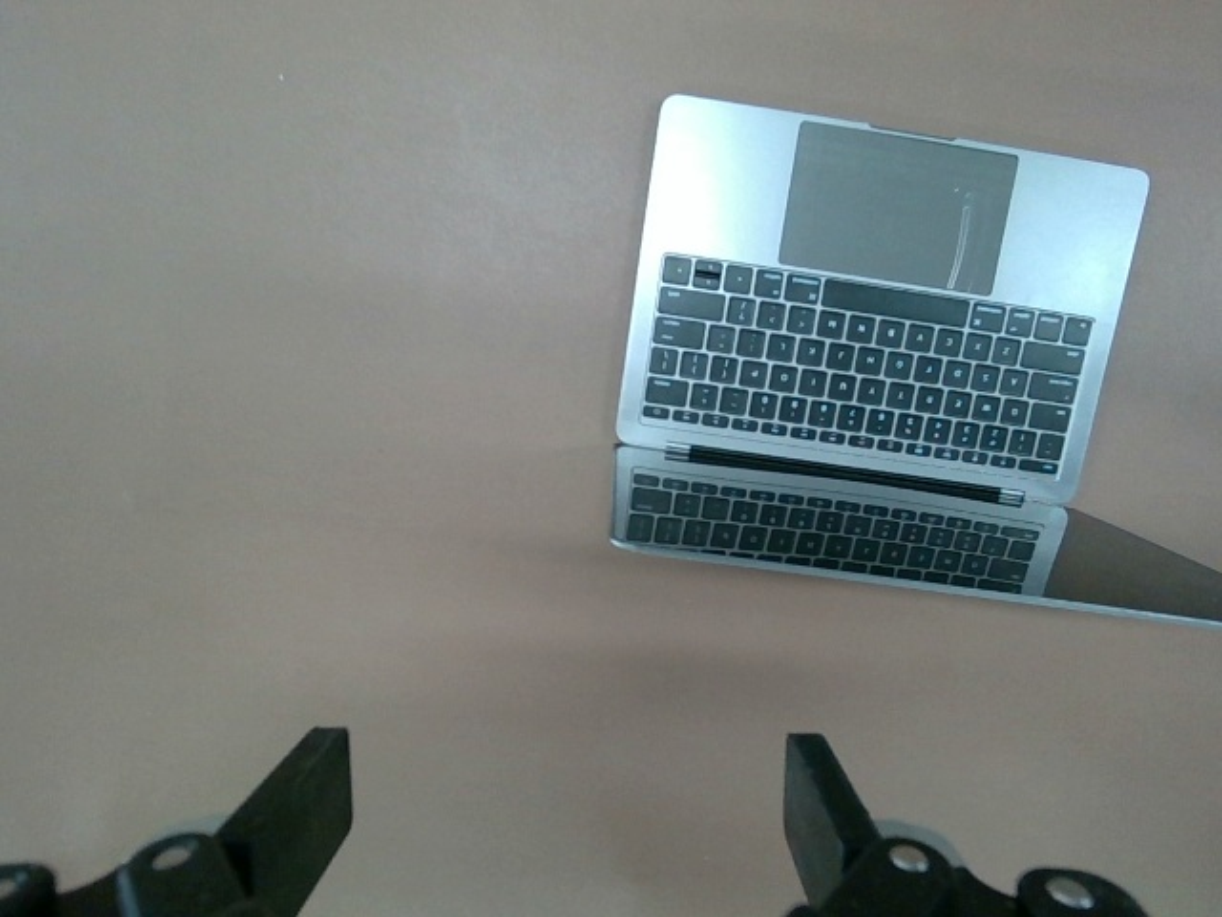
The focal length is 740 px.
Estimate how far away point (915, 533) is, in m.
0.352
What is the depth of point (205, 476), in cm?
47.4
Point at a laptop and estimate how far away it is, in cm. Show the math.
Pixel: (875, 310)
Edge pixels: (633, 318), (1098, 387)
Span in the image = sqrt((1098 - 633)**2 + (387 - 318)**2) = 470 px
Actual span ~ 29.9 cm
Depth = focal length * actual span / span in the image = 740 * 29.9 / 470 = 47.1 cm
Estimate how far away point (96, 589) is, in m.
0.485
